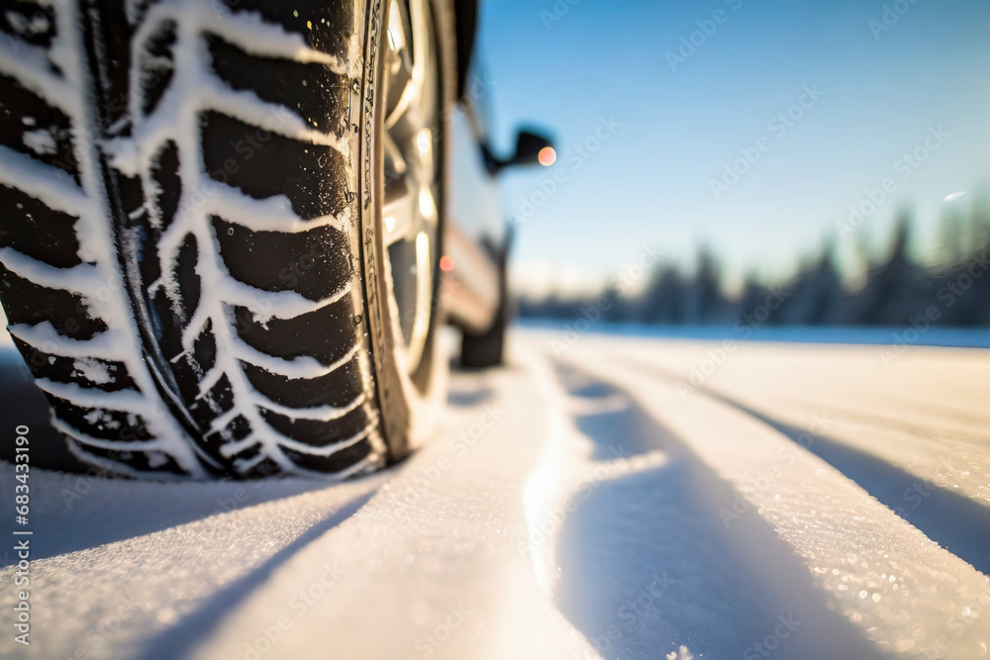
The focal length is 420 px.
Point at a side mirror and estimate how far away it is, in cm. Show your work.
Pixel: (522, 151)
Edge pixels: (485, 164), (548, 140)
Span in pixels = sqrt((548 - 485)^2 + (164 - 140)^2) = 67 px
True span: about 23.0 cm
Distance = focal length * true span / span in pixels = 420 * 23.0 / 67 = 144.2 cm
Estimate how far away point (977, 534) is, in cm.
54.2
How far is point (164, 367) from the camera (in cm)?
51.2
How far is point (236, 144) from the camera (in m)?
0.457
